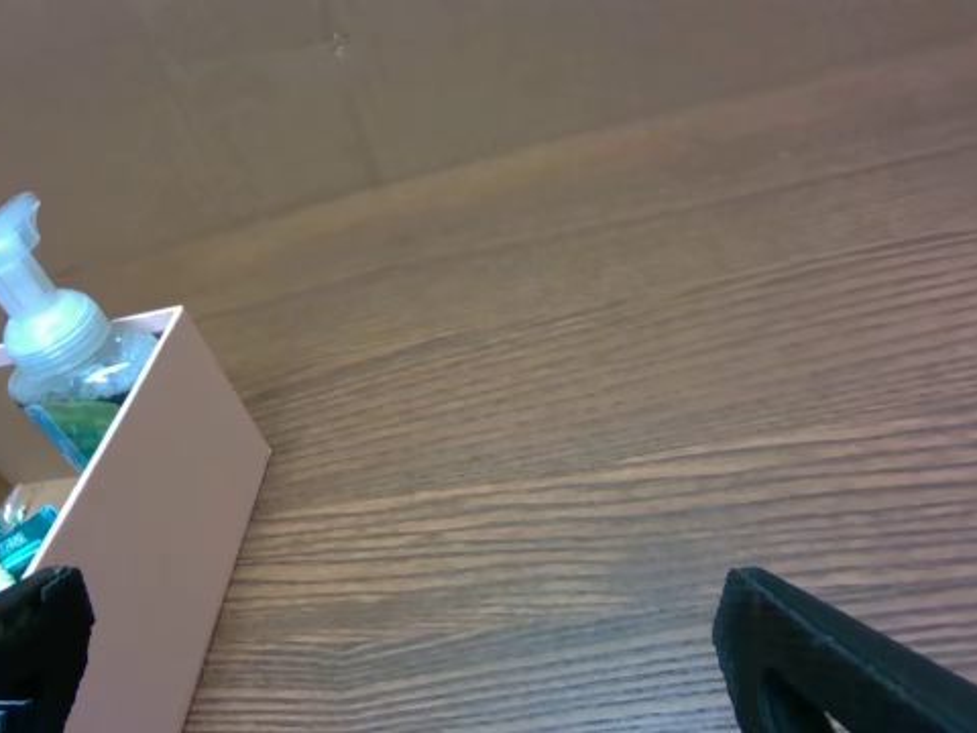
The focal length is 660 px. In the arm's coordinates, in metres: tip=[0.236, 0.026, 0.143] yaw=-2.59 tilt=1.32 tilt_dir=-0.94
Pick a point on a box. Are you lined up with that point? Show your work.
Box: at (155, 532)
Spot straight below the gripper: below the image
Gap right in the image: about -0.131 m
Gap up in the image: about 0.108 m
Image right, in the arm's axes = (cos(yaw), sin(yaw)) = (cos(-2.59), sin(-2.59)) = (-0.852, -0.524)
Image up, in the arm's axes = (-sin(yaw), cos(yaw)) = (0.524, -0.852)
Move = gap right * image right + gap up * image up = -0.131 * (-0.852, -0.524) + 0.108 * (0.524, -0.852) = (0.168, -0.023) m
New position = tip + move = (0.236, 0.026) + (0.168, -0.023) = (0.404, 0.003) m
Distance to move = sqrt(0.168^2 + (-0.023)^2) = 0.170 m
Lined up (within 0.02 m)? 0.170 >= 0.02, so no
